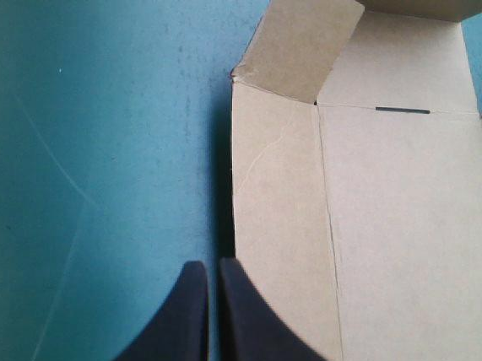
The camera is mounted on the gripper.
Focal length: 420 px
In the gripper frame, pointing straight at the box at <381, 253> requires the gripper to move down.
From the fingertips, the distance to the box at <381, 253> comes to 277 millimeters.
